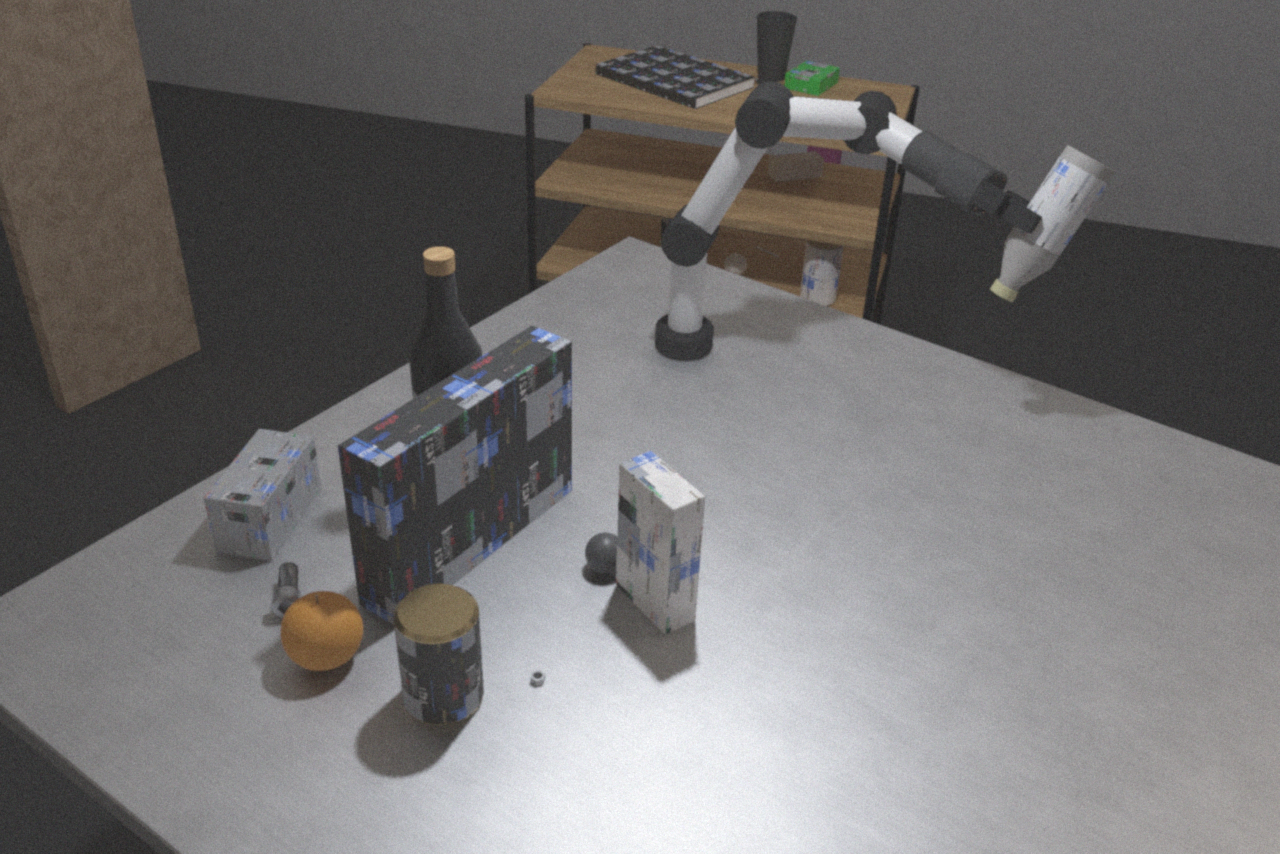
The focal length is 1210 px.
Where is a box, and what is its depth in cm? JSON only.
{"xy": [263, 494], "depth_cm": 124.0}
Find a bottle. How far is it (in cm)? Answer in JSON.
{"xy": [1056, 222], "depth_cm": 137.5}
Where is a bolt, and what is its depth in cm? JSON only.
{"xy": [285, 589], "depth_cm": 118.7}
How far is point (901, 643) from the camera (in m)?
1.197
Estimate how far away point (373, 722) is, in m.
1.093
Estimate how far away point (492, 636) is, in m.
1.187
